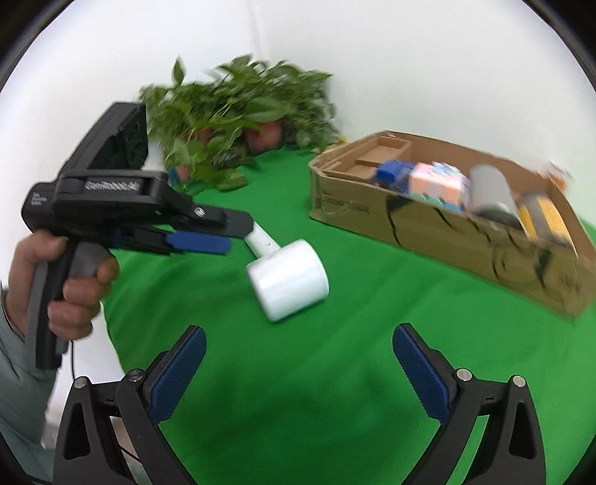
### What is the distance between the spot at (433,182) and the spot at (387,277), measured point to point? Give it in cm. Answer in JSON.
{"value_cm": 12.3}

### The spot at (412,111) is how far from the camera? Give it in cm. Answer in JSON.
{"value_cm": 54.6}

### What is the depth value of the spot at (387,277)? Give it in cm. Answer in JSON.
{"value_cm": 24.6}

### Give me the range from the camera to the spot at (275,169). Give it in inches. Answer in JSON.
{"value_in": 23.2}

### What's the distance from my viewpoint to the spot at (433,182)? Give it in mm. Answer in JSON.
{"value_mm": 218}

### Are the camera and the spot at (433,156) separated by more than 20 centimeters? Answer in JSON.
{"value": true}

